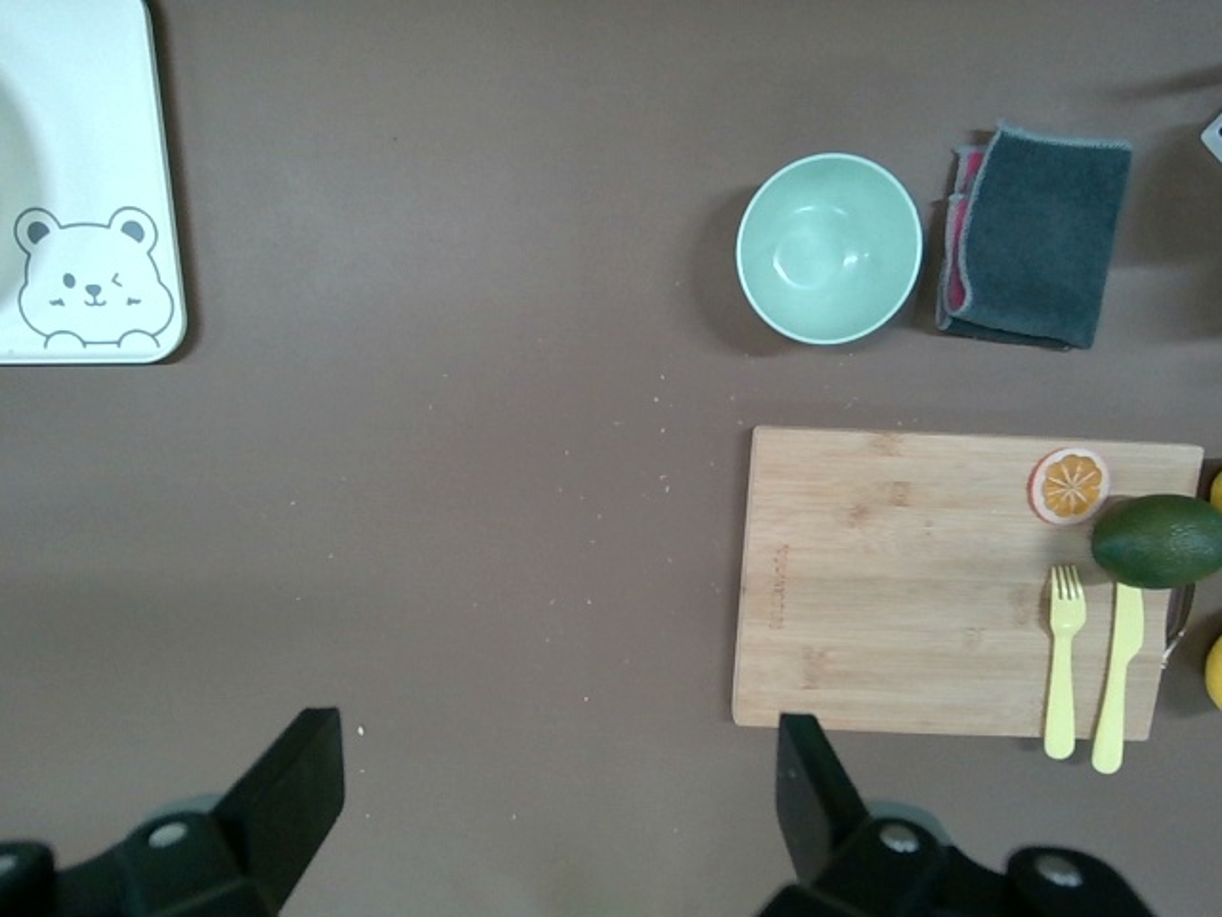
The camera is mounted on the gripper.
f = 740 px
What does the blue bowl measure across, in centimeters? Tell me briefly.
11.8 centimeters, roughly.

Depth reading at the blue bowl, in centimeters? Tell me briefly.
Somewhere near 51.2 centimeters.

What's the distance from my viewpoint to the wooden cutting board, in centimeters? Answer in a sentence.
It's 55.6 centimeters away.

